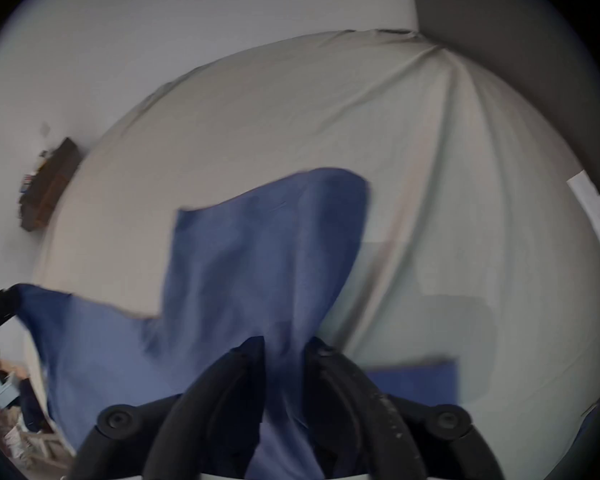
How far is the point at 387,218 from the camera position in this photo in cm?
13.9

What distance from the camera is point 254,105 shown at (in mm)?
267

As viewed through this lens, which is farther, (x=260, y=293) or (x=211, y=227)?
(x=211, y=227)

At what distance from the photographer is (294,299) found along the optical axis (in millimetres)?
125

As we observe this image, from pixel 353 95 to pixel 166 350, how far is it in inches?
13.91

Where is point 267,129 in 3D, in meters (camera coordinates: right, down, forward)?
(-0.037, -0.134, 0.223)

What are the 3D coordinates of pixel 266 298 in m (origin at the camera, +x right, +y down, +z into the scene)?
(-0.022, 0.039, 0.131)

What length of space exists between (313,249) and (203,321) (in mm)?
96

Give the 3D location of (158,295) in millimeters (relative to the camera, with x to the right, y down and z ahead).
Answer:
(-130, 50, 154)

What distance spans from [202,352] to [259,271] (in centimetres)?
7.5

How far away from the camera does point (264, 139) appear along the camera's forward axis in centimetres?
21.4

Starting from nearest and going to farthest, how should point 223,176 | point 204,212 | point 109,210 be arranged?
point 204,212 → point 223,176 → point 109,210

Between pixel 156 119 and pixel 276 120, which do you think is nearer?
pixel 276 120

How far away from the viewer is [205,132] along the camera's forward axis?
0.263 meters

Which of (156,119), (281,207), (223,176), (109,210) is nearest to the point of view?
(281,207)

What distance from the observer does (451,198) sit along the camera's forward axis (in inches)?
5.24

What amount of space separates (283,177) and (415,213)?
0.113 m

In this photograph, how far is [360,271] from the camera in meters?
0.127

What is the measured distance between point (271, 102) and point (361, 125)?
0.149 m

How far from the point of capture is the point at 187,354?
0.405 feet

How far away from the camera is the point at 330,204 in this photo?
0.480 ft

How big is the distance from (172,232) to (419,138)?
0.266 metres

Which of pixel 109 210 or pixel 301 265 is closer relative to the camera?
pixel 301 265
